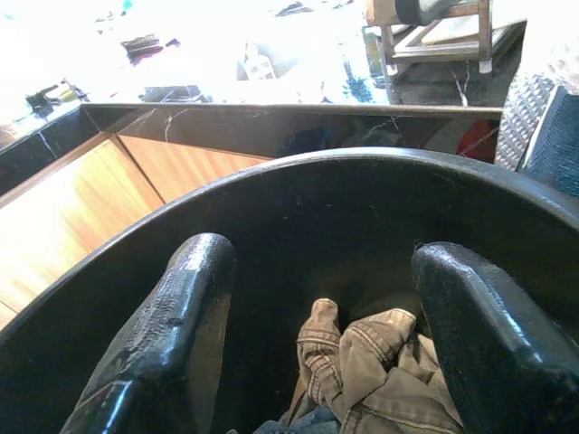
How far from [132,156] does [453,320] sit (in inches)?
40.71

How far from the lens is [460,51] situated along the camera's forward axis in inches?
13.66

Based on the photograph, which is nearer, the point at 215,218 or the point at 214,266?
the point at 214,266

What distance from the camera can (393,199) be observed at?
0.204 metres

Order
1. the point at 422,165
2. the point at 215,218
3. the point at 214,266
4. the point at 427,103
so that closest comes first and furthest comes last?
the point at 214,266 < the point at 422,165 < the point at 215,218 < the point at 427,103

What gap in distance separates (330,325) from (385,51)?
29.4cm

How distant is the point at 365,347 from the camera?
0.266m

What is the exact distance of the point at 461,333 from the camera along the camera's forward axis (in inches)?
2.95

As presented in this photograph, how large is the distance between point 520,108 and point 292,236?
181 mm

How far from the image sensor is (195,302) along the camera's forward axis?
0.067m

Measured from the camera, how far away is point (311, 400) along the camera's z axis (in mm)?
295

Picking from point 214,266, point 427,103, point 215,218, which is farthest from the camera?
point 427,103

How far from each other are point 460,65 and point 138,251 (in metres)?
0.349

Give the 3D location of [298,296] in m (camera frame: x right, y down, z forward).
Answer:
(0.005, 0.065, 0.300)

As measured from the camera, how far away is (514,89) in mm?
253

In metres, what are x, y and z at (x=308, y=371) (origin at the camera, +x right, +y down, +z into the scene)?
(0.012, 0.123, 0.292)

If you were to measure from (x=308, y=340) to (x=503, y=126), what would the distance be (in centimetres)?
22.4

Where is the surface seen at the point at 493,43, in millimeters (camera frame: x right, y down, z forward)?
(180, -155, 328)

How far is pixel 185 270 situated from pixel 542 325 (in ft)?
0.216

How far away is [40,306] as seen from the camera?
213 millimetres

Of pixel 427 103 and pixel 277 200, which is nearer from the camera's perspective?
pixel 277 200

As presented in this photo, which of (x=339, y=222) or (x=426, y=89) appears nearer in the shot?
(x=339, y=222)

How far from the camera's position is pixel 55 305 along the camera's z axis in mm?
218
